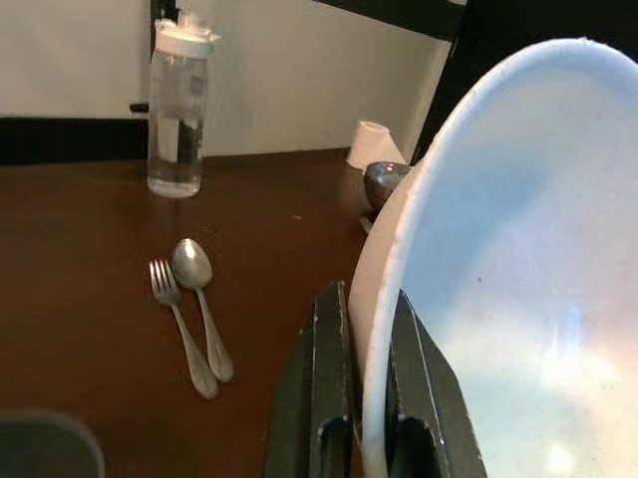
fork in view - Yes.
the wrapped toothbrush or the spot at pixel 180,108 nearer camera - Wrapped toothbrush not found.
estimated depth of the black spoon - No black spoon in this image.
further back: the spot at pixel 619,339 or the spot at pixel 185,261 - The spot at pixel 185,261.
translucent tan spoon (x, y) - Not in this picture.
